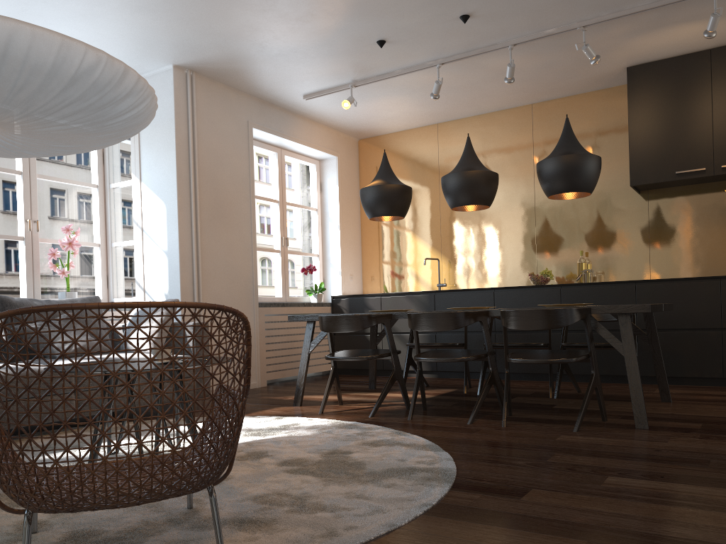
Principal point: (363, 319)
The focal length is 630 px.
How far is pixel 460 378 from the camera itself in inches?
246

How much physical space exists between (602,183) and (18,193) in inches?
1255

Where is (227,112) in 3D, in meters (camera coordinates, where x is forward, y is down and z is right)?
(5.72, -1.89, -1.24)

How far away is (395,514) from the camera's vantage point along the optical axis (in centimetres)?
206

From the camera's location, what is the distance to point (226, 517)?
82.0 inches

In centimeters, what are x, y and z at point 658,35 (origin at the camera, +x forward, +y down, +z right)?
(491, -223, 231)

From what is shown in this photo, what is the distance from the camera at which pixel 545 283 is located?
5951 mm

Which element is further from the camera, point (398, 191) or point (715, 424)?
point (398, 191)

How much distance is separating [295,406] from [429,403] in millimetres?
1001

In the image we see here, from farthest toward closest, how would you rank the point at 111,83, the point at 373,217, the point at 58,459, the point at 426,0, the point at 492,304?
the point at 492,304 → the point at 373,217 → the point at 426,0 → the point at 111,83 → the point at 58,459

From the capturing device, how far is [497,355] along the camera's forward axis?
600 centimetres

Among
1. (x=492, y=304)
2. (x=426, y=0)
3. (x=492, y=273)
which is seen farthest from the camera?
(x=492, y=273)

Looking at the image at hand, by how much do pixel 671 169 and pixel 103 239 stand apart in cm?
503

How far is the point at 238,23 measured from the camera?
4.51 metres

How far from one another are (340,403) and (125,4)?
3.10 meters

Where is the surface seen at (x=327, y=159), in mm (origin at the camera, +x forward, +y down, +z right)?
(7271, -1858, -407)

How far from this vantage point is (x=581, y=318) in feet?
11.3

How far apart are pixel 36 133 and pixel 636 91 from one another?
16.1 ft

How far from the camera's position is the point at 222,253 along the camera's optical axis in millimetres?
5631

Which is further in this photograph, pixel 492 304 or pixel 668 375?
pixel 492 304

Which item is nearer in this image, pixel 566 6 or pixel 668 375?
pixel 566 6

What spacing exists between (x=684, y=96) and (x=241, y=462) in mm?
4805

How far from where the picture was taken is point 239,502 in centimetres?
225
